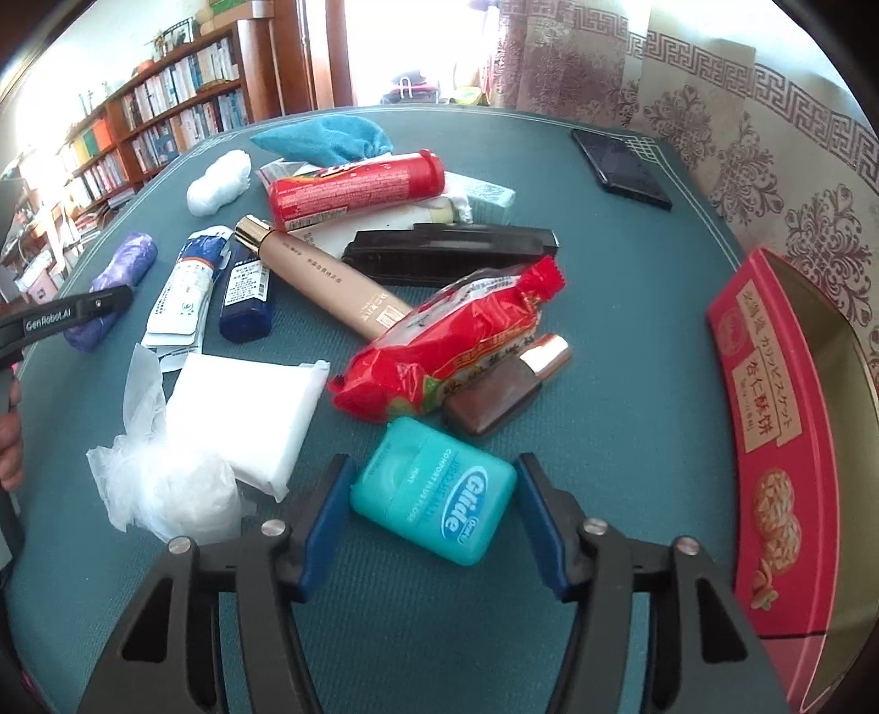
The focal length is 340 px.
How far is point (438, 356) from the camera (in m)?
0.12
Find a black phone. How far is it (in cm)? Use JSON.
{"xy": [621, 172], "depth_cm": 25.3}
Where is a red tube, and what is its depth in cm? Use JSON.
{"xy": [316, 196], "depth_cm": 14.0}
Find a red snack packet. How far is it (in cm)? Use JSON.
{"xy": [480, 318], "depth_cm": 12.9}
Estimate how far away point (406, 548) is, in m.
0.11
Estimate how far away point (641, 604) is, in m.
0.09
